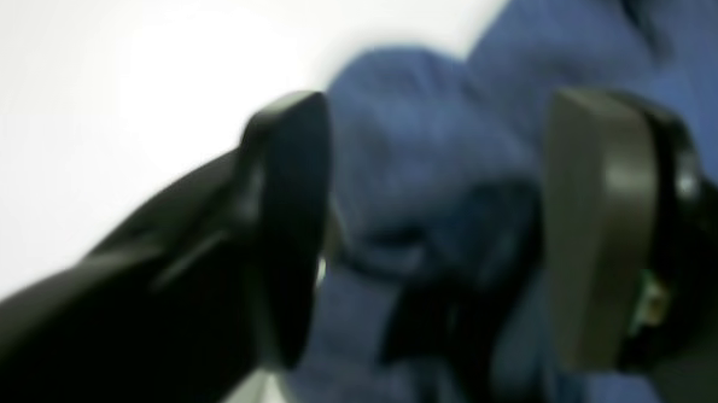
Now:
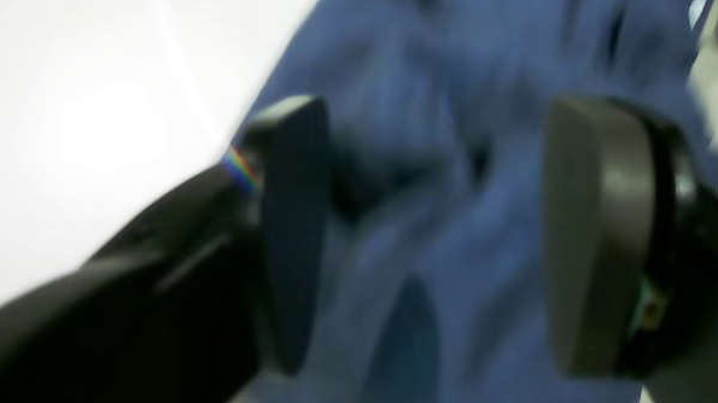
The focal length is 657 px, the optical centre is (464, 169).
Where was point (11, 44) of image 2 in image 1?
[140, 72]
